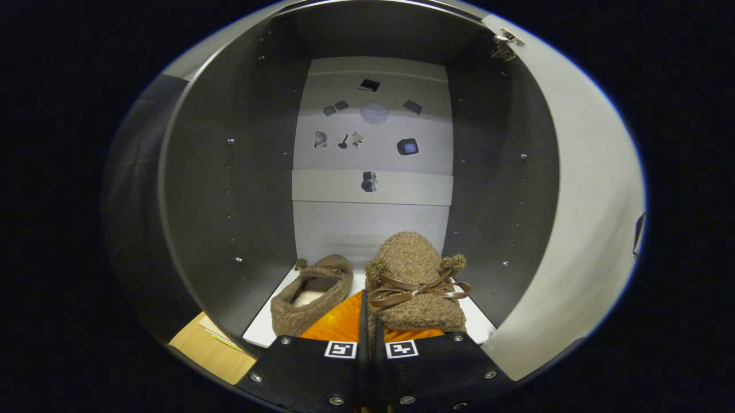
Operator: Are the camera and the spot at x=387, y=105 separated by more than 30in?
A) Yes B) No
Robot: B
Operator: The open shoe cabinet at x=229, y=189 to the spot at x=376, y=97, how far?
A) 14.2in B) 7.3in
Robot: A
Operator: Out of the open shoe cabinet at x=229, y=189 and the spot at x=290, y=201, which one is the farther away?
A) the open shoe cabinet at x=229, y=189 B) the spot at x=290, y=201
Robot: B
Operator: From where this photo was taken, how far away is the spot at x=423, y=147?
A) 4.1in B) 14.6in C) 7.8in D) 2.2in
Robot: B
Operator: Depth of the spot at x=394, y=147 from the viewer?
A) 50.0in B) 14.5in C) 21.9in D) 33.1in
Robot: B
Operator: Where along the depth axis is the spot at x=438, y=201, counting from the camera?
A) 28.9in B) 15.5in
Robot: B
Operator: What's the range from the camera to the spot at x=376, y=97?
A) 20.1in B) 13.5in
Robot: B
